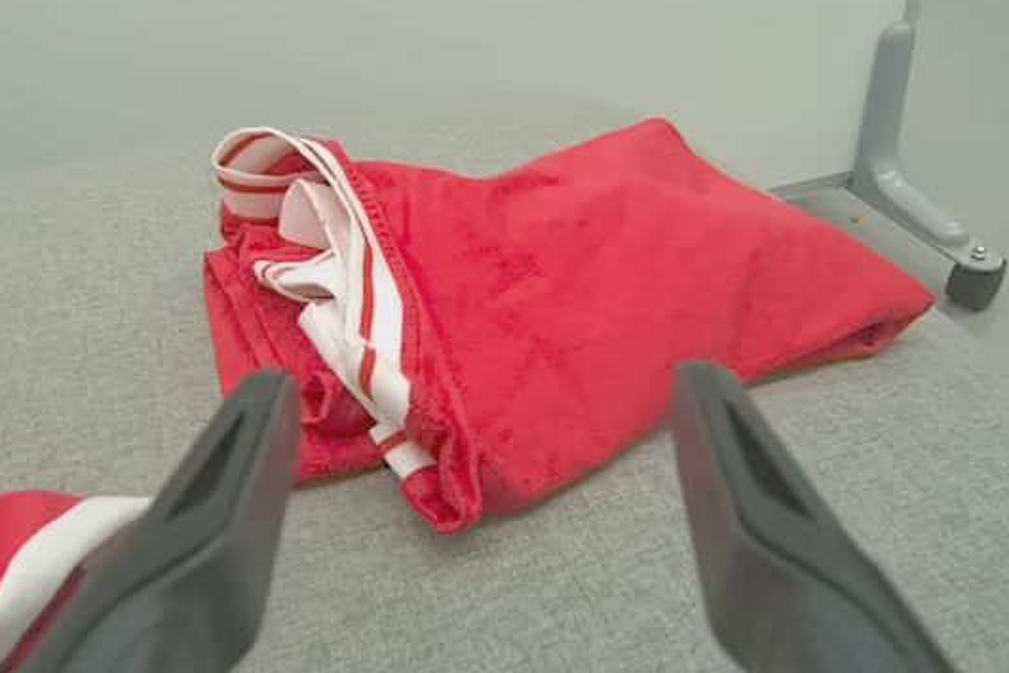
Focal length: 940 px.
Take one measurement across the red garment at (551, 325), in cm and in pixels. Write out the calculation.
Actual span ≈ 23.3 cm
Edge pixels: (213, 333), (914, 317)
Span in pixels = √((914 − 213)² + (333 − 317)²) = 701 px
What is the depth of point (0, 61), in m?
0.722
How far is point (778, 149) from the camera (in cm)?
101.3
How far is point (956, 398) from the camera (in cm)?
29.6
